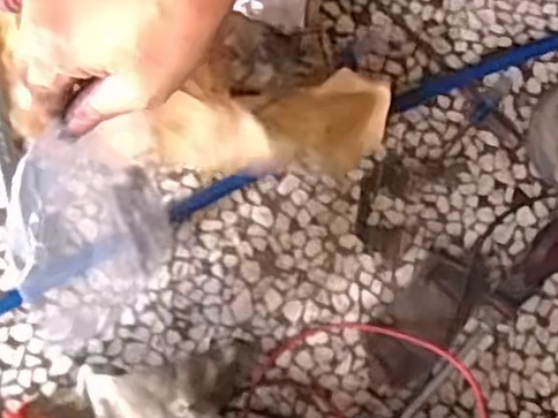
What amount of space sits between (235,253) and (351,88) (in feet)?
0.456

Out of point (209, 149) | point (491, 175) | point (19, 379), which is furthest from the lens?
point (491, 175)

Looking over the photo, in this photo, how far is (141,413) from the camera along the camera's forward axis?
458 millimetres

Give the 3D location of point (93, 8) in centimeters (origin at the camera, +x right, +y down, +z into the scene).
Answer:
(-7.8, -8.4, 33.2)

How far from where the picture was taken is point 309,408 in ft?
1.791

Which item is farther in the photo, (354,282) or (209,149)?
(354,282)

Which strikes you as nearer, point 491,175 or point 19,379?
point 19,379

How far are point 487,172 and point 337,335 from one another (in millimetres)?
163

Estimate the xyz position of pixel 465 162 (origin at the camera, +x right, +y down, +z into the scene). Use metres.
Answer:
(0.134, -0.034, 0.597)

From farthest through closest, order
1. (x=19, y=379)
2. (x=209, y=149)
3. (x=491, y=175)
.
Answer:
(x=491, y=175), (x=19, y=379), (x=209, y=149)

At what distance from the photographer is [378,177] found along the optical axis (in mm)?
587

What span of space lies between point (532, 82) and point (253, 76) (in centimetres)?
21.0

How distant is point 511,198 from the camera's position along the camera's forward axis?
23.26 inches

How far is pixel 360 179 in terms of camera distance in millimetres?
584

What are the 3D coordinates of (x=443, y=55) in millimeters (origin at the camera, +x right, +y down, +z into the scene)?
(122, -115, 611)

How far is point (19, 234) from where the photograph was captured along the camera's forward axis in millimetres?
404

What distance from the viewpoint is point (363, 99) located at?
1.819ft

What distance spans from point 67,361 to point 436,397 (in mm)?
247

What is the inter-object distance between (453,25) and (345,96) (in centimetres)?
12.3

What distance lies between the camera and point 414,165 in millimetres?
592

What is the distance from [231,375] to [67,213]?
0.174 meters

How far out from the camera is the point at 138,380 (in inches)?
18.14
